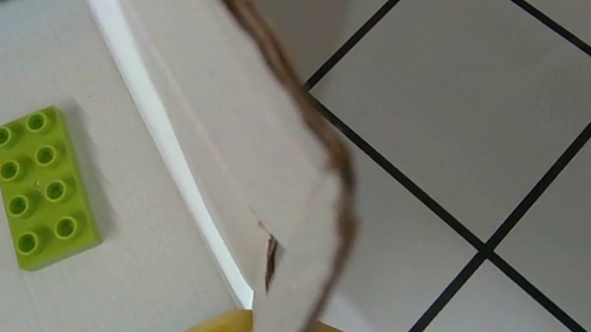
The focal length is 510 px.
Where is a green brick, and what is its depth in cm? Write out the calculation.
Location: (51, 217)
Edge pixels: (3, 200), (80, 176)
Size in the image = sqrt((80 - 3)^2 + (200 - 176)^2) = 81 px
Actual size ≈ 3.3 cm
Distance from the camera = focal length * actual size / size in the image = 510 * 3.3 / 81 = 20.8 cm
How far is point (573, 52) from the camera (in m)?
0.223
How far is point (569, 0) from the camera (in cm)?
23.0
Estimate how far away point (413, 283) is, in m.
0.202
